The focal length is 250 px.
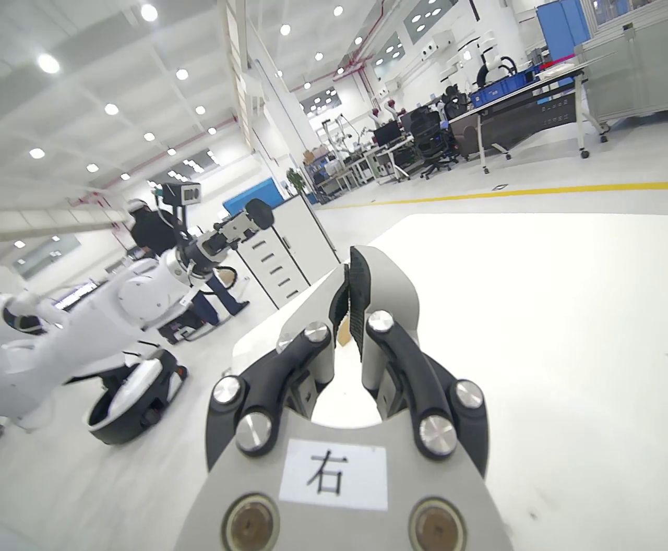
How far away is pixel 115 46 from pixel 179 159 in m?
3.241

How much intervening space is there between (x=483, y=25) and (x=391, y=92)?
2.104 m

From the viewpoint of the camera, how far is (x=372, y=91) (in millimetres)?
6052

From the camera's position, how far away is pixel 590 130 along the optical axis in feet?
7.899

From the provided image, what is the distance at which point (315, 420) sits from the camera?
286 millimetres

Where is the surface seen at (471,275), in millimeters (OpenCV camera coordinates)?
(199, 19, 359)

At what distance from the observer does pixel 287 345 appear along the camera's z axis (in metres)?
0.084

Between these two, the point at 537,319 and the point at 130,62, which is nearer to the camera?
the point at 537,319

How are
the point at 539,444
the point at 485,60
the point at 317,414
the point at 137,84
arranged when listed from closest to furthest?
the point at 539,444 < the point at 317,414 < the point at 485,60 < the point at 137,84

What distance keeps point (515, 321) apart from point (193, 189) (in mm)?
485

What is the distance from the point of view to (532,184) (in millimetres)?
2118

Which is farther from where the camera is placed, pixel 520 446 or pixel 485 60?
pixel 485 60

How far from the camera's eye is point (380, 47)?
5733 mm

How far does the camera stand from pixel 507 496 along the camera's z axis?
0.482 ft

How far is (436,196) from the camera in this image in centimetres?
326.1

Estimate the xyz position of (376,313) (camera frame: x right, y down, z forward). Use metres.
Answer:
(0.015, 0.018, 0.090)

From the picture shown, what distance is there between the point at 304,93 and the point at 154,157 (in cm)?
390.1

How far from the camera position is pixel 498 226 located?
0.429 metres

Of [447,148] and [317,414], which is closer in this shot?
[317,414]

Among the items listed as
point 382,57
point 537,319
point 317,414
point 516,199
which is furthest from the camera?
point 382,57

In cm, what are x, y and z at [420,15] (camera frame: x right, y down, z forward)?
(177.4, -503.1, 481.4)

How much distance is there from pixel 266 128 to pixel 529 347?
6.746 m

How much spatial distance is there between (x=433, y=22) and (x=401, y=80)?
1.162 meters
